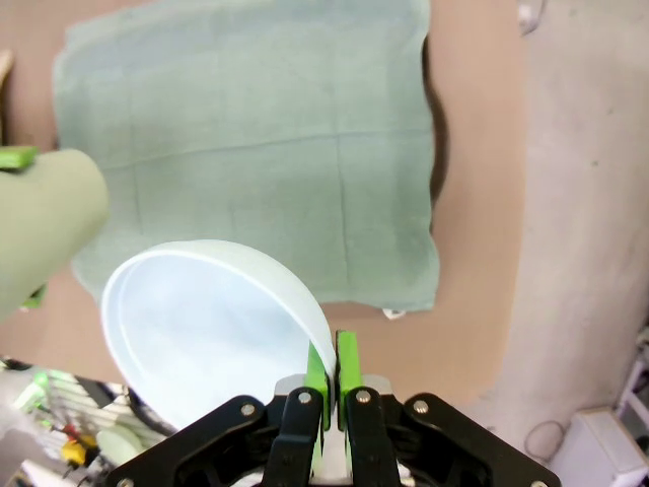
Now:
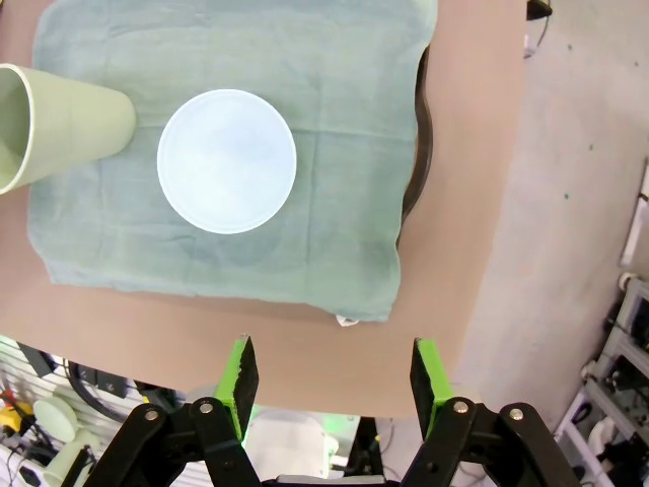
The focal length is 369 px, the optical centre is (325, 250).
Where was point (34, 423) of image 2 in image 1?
[99, 454]
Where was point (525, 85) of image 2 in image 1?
[537, 59]
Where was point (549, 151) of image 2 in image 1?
[572, 121]
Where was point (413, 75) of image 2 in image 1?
[418, 66]
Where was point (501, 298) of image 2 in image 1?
[547, 276]
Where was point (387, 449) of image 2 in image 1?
hidden
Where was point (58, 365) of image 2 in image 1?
[118, 394]
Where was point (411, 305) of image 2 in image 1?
[453, 290]
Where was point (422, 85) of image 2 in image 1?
[429, 74]
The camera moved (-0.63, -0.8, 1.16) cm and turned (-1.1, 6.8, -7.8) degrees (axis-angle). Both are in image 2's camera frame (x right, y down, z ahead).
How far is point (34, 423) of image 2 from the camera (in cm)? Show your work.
Same point in image 1: (99, 454)
Lens distortion: too large to triangulate
Depth ≈ 60.7 cm
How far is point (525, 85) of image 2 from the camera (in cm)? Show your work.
Same point in image 1: (537, 59)
Lens distortion: too large to triangulate
Depth ≈ 112.7 cm
